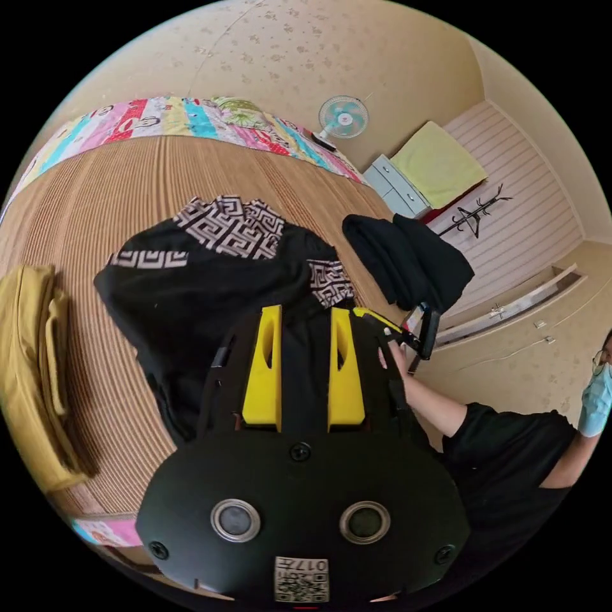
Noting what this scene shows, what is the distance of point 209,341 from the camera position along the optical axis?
0.746ft

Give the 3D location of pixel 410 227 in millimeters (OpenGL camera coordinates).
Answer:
(421, 358, -637)

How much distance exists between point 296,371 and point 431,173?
271.5 centimetres

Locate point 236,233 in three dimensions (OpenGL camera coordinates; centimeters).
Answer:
(-14.9, 16.3, -33.0)

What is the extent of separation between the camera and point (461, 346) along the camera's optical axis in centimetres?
143.4

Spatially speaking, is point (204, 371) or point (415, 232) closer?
point (204, 371)

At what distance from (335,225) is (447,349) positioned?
1.816m

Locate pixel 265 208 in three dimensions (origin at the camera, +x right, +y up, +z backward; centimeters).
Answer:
(-11.5, 27.0, -41.2)

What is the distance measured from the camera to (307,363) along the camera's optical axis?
313 mm

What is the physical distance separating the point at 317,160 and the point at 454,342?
2.109 m

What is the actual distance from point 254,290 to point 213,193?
1.006 ft

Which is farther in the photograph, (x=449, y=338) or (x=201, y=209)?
(x=449, y=338)

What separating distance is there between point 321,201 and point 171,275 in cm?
62.8

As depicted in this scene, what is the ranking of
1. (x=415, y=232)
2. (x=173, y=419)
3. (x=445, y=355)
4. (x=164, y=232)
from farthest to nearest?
(x=445, y=355), (x=415, y=232), (x=164, y=232), (x=173, y=419)

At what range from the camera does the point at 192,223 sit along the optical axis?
272 millimetres

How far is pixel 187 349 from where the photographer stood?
0.658ft

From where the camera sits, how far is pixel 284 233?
1.378 ft

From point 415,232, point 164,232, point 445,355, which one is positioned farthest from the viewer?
point 445,355

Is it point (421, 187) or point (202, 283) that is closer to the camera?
point (202, 283)

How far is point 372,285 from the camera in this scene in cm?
58.3

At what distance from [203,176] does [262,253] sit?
314 millimetres

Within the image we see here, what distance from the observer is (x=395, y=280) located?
57.6 centimetres

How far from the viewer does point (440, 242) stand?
638 mm
